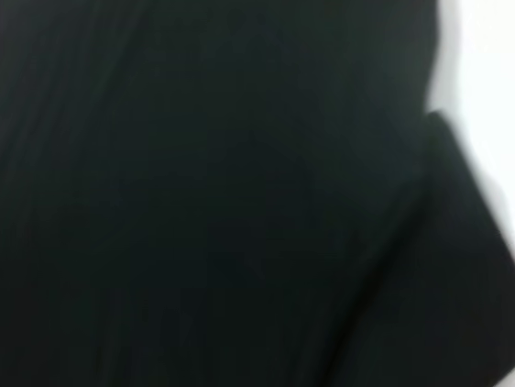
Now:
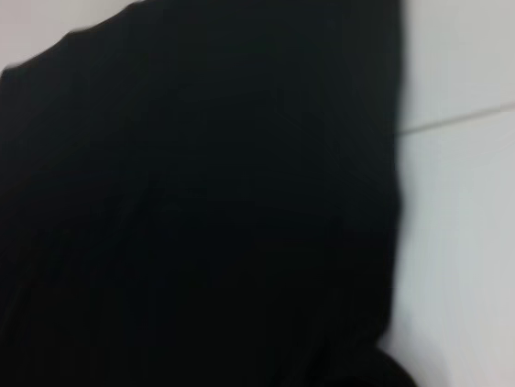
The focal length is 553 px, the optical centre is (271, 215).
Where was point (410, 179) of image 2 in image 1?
[450, 28]
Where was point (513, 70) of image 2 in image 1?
out of view
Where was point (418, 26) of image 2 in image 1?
out of view
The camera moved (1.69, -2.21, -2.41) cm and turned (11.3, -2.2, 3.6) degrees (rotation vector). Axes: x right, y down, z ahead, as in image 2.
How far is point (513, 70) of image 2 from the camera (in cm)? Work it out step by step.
Match in image 1: out of view, so can't triangulate
Depth by eye ≈ 31.6 cm
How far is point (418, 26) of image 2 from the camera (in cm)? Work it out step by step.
Match in image 1: out of view, so can't triangulate
Depth by eye ≈ 37.7 cm
